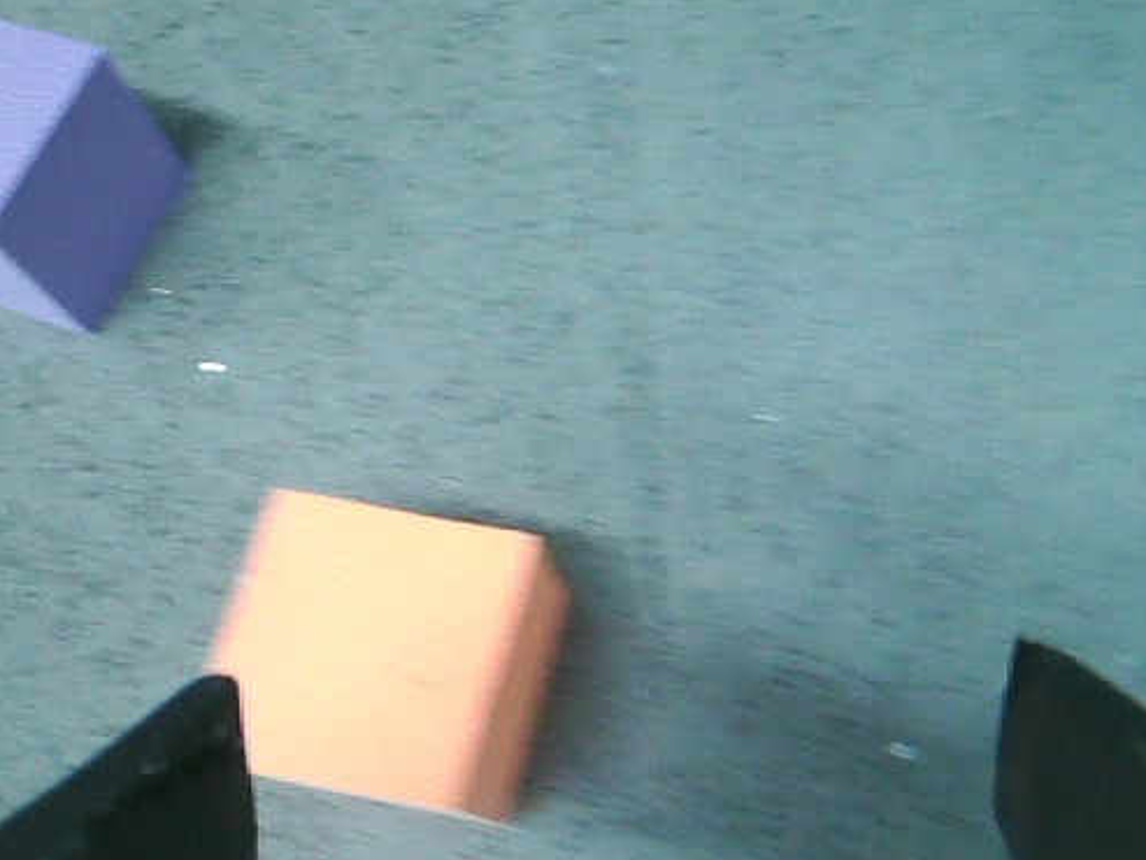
To fit around the orange cube at (x=391, y=647), the fingers should spread 5.8 centimetres.
Checking the purple cube at (x=22, y=159) against the orange cube at (x=391, y=647), the one with less depth is the orange cube.
The vector from the orange cube at (x=391, y=647) to the purple cube at (x=22, y=159) has a length of 15.8 centimetres.
